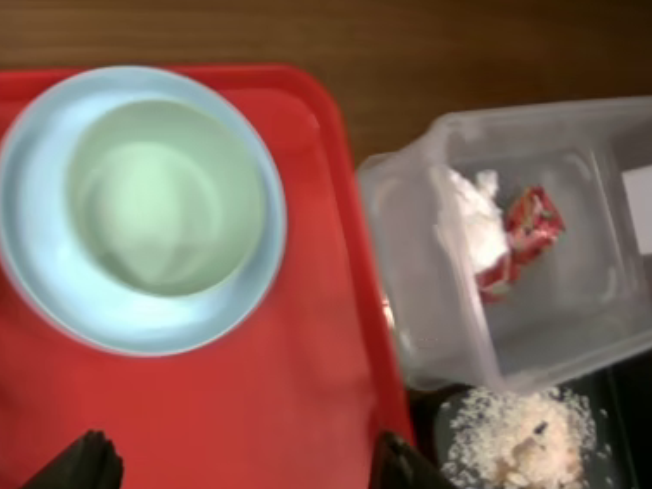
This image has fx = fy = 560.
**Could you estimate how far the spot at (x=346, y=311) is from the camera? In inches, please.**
Seen from the camera, the spot at (x=346, y=311) lies at a depth of 16.6 in.

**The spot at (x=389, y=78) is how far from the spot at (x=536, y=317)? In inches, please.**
Taking depth into account, the spot at (x=536, y=317) and the spot at (x=389, y=78) are 9.5 in apart.

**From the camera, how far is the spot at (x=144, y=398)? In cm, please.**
From the viewpoint of this photo, the spot at (x=144, y=398) is 33.4 cm away.

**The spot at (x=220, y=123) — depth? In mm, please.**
Seen from the camera, the spot at (x=220, y=123) lies at a depth of 356 mm.

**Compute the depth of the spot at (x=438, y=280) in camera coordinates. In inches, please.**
Seen from the camera, the spot at (x=438, y=280) lies at a depth of 15.2 in.

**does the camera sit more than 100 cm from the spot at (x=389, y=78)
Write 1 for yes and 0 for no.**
0

